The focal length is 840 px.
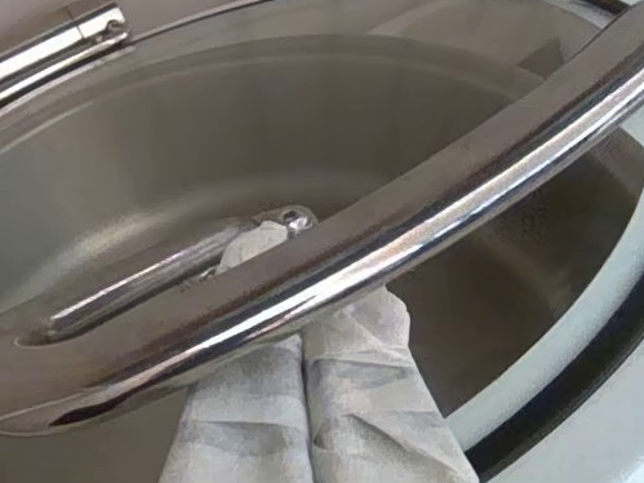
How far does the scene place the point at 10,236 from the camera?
14.69 inches

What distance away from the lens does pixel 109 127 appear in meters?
0.39

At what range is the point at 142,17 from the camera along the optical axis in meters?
0.47

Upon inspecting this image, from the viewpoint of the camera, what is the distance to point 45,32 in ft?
1.41

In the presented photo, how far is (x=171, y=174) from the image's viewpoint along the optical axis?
0.40 m

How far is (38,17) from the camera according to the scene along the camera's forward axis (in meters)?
0.44

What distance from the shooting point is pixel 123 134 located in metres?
0.39
